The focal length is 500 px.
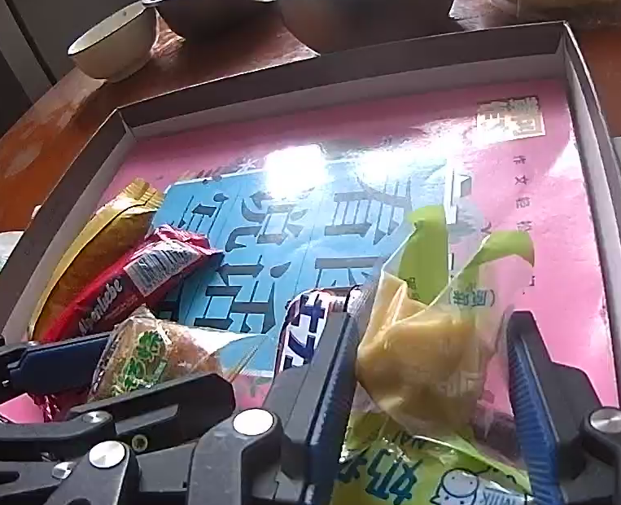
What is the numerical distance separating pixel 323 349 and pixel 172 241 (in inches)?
5.50

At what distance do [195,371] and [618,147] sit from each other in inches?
7.85

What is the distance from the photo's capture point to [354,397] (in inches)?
4.50

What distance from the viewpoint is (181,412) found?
14.0 cm

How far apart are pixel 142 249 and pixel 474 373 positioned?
164 mm

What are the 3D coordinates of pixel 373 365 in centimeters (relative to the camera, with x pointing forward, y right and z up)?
(10.8, 1.3, -2.5)

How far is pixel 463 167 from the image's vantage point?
210mm

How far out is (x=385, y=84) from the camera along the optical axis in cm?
26.1

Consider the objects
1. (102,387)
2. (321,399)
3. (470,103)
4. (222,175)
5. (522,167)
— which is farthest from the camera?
(222,175)

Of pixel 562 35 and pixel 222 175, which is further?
pixel 222 175

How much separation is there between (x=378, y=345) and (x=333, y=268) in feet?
0.312

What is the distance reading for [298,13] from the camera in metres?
0.294

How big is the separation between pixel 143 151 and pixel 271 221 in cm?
14.9

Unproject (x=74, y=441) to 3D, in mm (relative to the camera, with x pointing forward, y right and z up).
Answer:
(109, -61, -47)

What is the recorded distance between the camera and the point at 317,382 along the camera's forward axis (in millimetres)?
98

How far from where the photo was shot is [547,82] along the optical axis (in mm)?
221

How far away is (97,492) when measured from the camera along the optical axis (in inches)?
2.78

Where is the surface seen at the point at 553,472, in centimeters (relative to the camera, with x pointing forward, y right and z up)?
(6.9, 3.7, -3.7)

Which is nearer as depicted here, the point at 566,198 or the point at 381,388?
the point at 381,388

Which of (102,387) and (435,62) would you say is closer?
(102,387)

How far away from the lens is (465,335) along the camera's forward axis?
4.11 inches

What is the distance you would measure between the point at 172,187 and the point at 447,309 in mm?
221

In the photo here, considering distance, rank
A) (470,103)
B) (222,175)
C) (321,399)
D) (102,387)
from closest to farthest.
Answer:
(321,399), (102,387), (470,103), (222,175)
